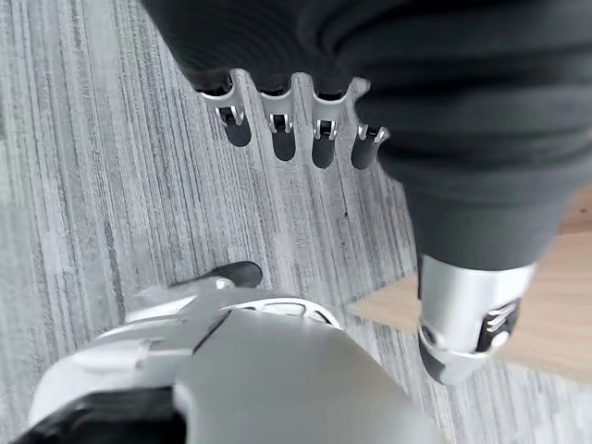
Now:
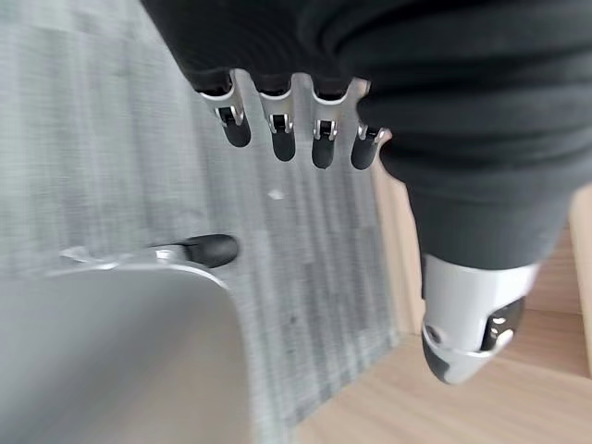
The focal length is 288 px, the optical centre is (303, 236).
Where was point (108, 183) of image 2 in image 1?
hidden
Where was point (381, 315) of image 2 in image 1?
hidden
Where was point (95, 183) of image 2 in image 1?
hidden
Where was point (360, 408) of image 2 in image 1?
hidden
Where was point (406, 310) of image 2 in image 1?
hidden
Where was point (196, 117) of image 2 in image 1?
hidden
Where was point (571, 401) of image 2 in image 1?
out of view
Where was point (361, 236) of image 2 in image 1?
hidden
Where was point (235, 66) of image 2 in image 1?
on the gripper
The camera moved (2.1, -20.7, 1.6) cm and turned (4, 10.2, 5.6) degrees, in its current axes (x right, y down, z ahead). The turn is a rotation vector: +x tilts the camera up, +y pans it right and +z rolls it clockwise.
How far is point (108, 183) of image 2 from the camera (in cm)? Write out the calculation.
Same point in image 1: hidden, so can't triangulate
Depth ≈ 52.8 cm
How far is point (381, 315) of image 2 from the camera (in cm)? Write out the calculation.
Same point in image 1: hidden, so can't triangulate
Depth ≈ 83.9 cm
